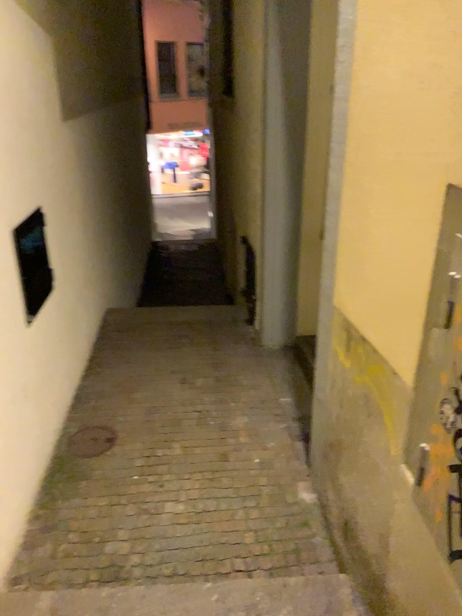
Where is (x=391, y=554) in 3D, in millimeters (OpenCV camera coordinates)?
(507, 780, 1647)

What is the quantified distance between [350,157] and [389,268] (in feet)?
1.95

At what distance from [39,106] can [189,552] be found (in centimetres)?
235

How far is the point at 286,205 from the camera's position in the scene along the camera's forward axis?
3704mm

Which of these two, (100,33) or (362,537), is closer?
(362,537)

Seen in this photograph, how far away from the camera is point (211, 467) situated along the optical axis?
2.84 meters

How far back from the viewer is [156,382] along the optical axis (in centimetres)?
366

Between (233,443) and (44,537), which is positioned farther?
(233,443)

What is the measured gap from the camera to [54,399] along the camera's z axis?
2924 millimetres

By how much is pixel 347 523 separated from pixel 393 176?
56.9 inches

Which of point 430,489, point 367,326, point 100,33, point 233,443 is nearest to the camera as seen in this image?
point 430,489

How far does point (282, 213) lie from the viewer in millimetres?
3731

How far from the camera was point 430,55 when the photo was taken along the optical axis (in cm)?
121

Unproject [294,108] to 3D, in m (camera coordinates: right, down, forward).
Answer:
(0.43, -1.34, 3.47)

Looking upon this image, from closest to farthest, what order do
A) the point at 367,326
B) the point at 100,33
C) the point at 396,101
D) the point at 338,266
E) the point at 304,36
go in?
1. the point at 396,101
2. the point at 367,326
3. the point at 338,266
4. the point at 304,36
5. the point at 100,33

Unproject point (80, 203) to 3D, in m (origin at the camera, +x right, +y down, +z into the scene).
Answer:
(-1.08, -0.75, 3.70)

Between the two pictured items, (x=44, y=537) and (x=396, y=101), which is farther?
(x=44, y=537)

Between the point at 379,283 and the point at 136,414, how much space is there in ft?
6.93

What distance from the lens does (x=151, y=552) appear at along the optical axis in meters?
2.32

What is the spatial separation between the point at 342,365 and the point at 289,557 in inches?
34.4

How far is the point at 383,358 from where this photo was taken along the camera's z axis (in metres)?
1.65

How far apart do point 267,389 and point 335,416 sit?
4.23ft

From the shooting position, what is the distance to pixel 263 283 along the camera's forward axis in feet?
13.4
